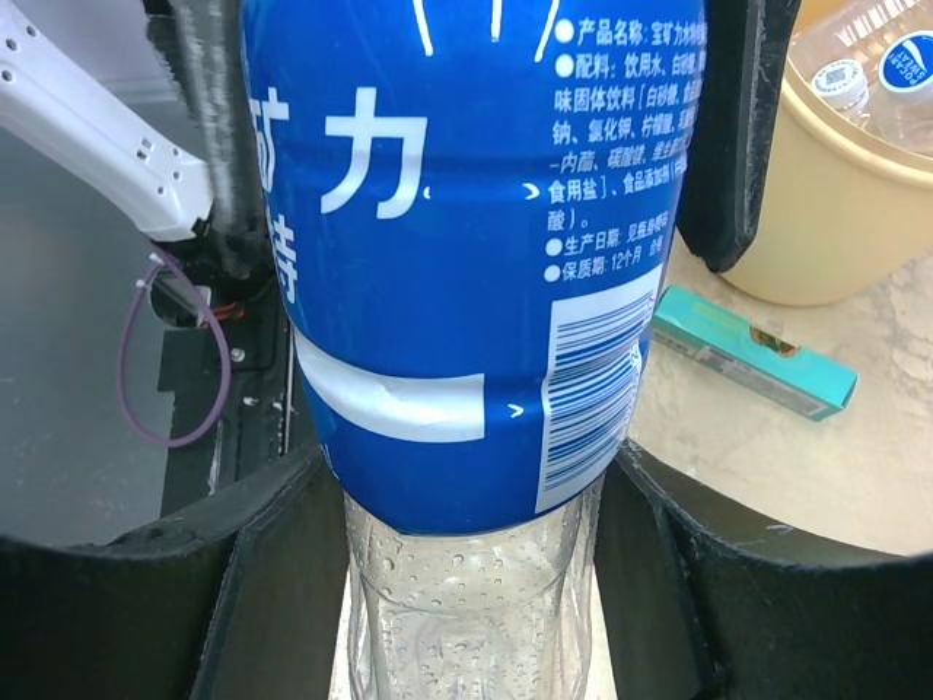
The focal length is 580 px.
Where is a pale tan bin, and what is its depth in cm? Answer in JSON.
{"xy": [847, 210], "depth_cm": 41.9}
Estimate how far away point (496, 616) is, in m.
0.11
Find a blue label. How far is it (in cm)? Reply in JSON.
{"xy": [474, 161], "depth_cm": 5.7}
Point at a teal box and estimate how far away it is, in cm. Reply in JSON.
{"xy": [811, 385], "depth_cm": 51.2}
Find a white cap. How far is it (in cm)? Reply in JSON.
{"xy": [840, 80], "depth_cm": 36.4}
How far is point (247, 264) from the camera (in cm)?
53.3
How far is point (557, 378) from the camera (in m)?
0.07
